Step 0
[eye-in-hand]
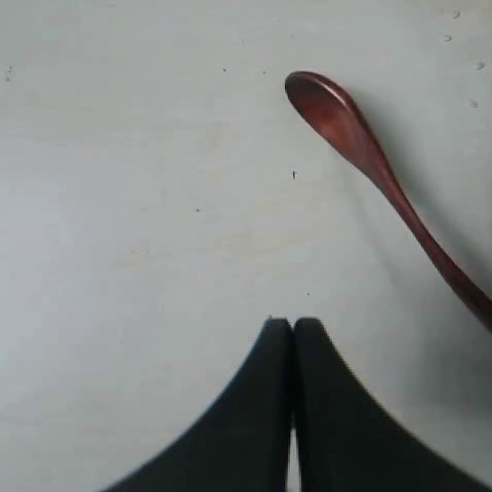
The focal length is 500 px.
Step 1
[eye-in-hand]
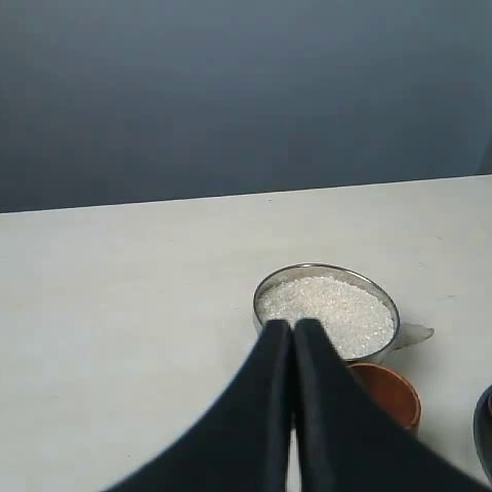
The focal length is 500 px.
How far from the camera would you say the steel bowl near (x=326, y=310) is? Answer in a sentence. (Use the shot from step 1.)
The distance between the camera and the steel bowl near (x=326, y=310) comes out to 50.5 centimetres.
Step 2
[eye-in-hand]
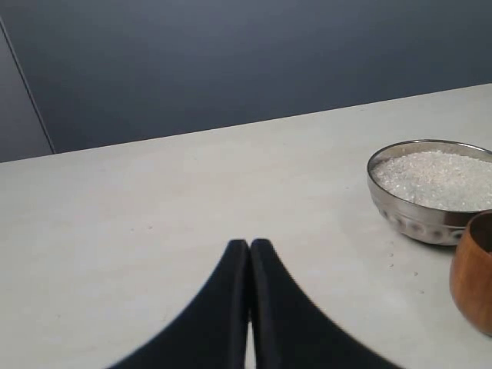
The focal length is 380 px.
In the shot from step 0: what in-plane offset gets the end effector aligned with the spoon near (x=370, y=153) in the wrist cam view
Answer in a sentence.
In its own frame, the gripper should go toward the spoon near (x=370, y=153) by 3.8 centimetres right and 1.9 centimetres up.
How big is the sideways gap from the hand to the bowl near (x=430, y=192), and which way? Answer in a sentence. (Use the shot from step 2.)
The horizontal offset in the image from the tool tip to the bowl near (x=430, y=192) is 17.7 centimetres right.
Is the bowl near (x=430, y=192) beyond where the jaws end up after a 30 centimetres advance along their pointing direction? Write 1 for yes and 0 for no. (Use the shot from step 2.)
0
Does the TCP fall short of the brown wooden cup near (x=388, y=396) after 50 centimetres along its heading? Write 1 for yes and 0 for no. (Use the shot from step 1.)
0
